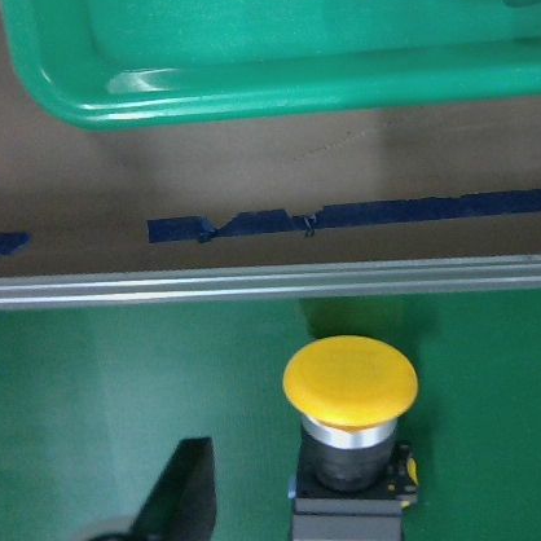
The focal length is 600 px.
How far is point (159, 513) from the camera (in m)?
0.112
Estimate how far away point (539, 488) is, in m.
0.210
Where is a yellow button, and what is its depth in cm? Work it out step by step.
Pixel: (350, 382)
Endpoints: (284, 383), (417, 383)
Apparent size = 417 - 284 = 133 px
Real size: about 4.3 cm
Depth = focal length * real size / apparent size = 600 * 4.3 / 133 = 19.4 cm
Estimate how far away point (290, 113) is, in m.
0.221
